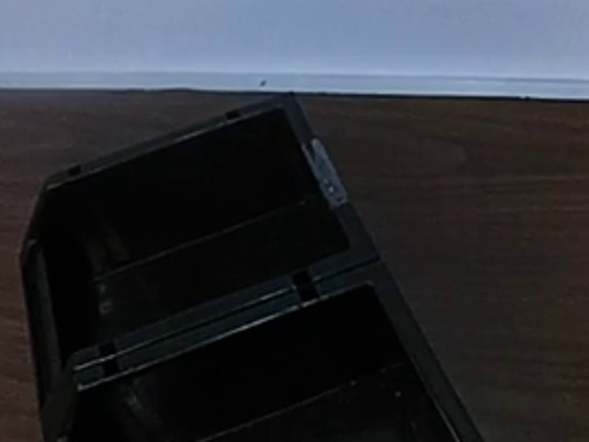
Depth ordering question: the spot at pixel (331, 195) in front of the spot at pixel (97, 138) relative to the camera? Yes.
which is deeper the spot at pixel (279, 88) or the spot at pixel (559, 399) spot at pixel (279, 88)
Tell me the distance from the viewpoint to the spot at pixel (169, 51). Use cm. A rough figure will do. 54
